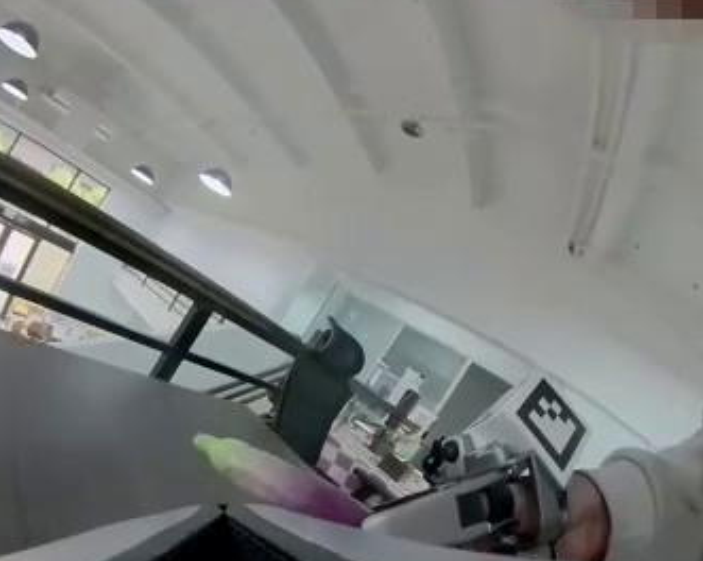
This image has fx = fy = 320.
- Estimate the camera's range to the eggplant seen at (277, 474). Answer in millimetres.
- 176 mm
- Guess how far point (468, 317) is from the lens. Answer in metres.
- 3.813 m
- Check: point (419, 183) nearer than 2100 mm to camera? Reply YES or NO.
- NO
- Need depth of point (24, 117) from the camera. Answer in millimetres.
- 4334 mm
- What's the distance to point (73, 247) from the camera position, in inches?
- 218.3 in
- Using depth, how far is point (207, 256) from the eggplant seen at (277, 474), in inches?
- 252.9 in
